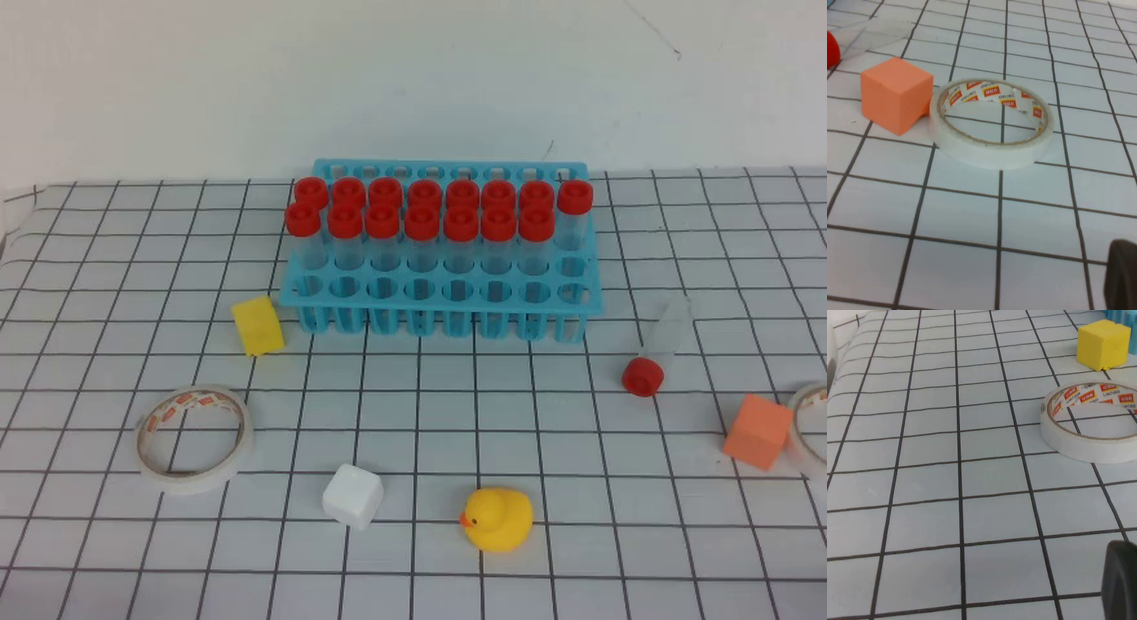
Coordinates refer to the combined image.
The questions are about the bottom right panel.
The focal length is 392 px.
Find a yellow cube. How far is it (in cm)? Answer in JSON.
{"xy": [1103, 343], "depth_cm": 36.9}
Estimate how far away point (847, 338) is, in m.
0.61
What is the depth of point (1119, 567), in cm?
9.6
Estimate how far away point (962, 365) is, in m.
0.43
